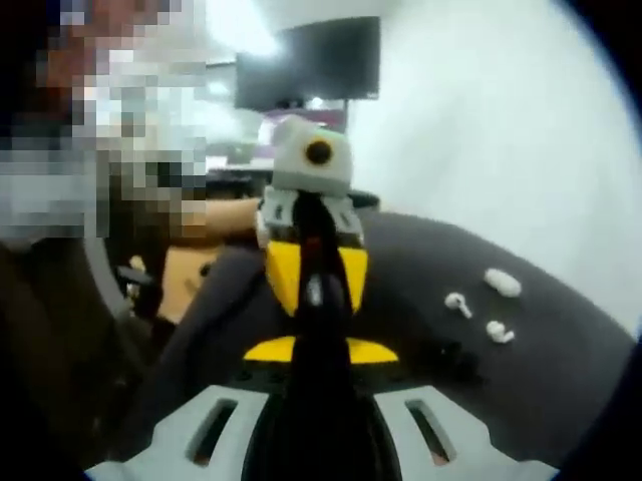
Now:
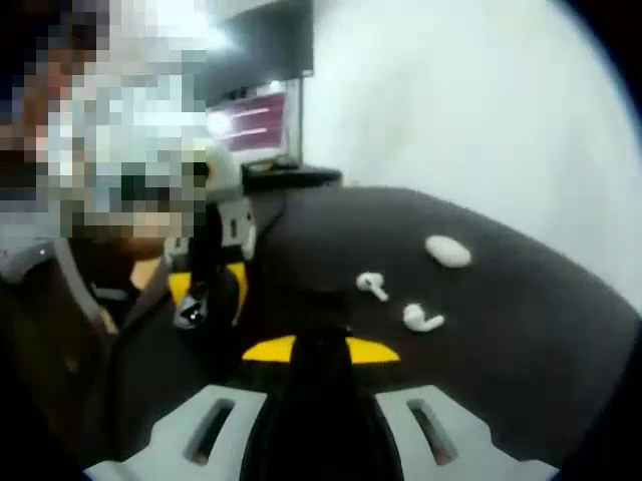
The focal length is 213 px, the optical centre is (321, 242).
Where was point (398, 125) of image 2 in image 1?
[445, 160]
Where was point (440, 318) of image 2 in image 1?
[511, 333]
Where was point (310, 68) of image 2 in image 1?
[375, 91]
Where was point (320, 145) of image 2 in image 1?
[362, 171]
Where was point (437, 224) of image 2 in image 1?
[485, 259]
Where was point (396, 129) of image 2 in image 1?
[443, 164]
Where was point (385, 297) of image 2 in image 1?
[470, 314]
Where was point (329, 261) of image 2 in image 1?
[411, 280]
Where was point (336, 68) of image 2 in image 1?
[385, 95]
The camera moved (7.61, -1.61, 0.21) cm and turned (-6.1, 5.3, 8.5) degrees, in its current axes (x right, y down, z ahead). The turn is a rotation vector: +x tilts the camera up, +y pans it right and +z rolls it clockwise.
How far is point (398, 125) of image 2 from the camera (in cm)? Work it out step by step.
Same point in image 1: (445, 160)
Lens distortion: too large to triangulate
Depth ≈ 72.3 cm
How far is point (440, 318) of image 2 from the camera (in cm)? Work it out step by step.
Same point in image 1: (511, 333)
Lens distortion: too large to triangulate
Depth ≈ 13.2 cm
